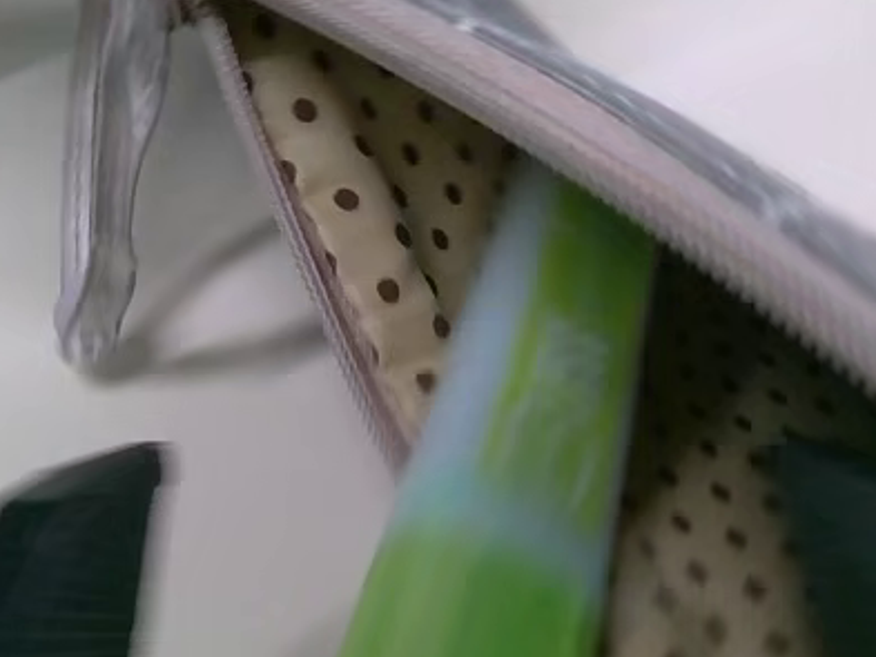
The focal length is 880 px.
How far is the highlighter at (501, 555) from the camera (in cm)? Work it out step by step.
Actual size ≈ 2.3 cm
Opposite edges: (391, 528), (606, 581)
Size in pixels = √((606 − 391)² + (581 − 528)²) = 221 px
Distance = focal length × actual size / size in pixels = 880 × 2.3 / 221 = 9.2 cm
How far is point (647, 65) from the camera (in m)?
0.238
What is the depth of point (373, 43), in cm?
9.7
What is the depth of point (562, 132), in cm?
8.3
